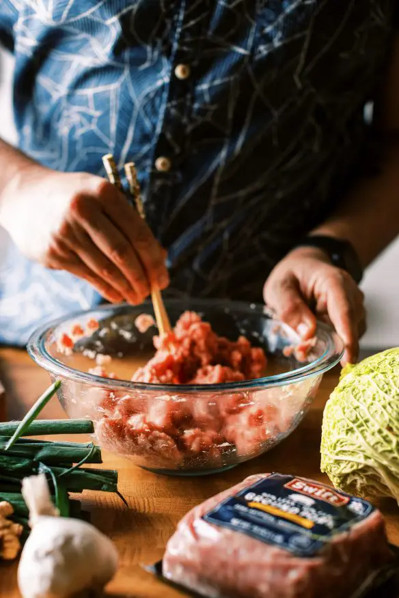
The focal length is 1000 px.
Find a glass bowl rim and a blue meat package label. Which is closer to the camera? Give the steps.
Glass bowl rim: pixel (182, 388), depth ≈ 70.8 cm
Blue meat package label: pixel (290, 513), depth ≈ 61.4 cm
Compare the depths: 61.4 < 70.8
Answer: blue meat package label
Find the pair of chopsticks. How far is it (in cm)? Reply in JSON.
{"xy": [141, 210], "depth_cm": 86.8}
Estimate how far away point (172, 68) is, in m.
0.952
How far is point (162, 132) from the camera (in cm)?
97.9
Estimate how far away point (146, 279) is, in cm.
85.2
